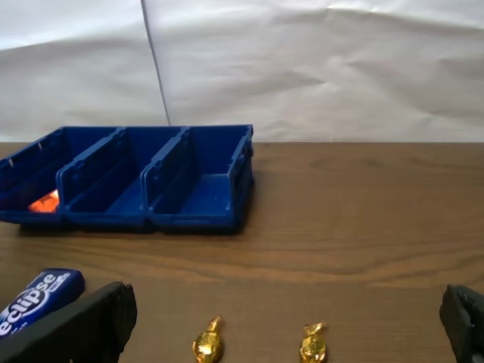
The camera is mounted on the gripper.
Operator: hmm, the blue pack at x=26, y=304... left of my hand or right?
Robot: Left.
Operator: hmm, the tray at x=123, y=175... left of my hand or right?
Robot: Left.
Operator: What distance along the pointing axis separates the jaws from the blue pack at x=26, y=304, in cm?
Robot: Roughly 12.0 centimetres.
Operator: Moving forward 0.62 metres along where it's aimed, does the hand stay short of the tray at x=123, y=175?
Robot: No.
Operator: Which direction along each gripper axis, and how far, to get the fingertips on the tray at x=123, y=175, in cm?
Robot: Left by 24.9 centimetres, down by 13.9 centimetres and forward by 34.4 centimetres.
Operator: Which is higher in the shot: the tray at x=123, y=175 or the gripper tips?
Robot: The tray at x=123, y=175.
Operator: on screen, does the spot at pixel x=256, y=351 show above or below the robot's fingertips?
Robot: Below.
